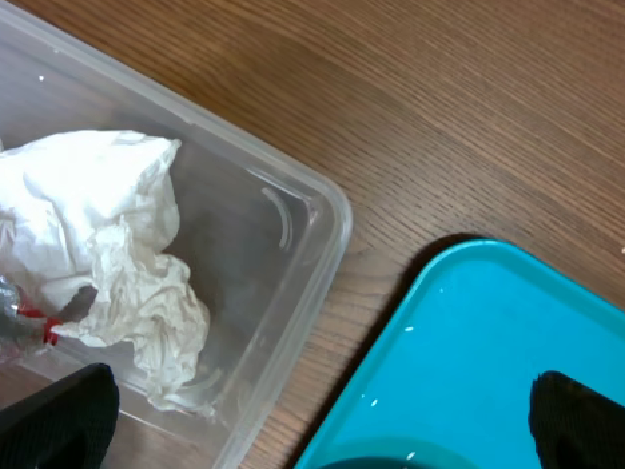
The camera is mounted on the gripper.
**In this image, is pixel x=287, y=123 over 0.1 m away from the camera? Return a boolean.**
true

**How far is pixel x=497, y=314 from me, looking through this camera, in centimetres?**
28.7 cm

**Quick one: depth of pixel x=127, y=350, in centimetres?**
27.8 cm

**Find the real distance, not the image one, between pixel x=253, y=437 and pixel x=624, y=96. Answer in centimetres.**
30.8 cm

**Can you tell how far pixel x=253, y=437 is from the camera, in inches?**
7.5 in

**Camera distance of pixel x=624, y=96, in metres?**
0.279 m

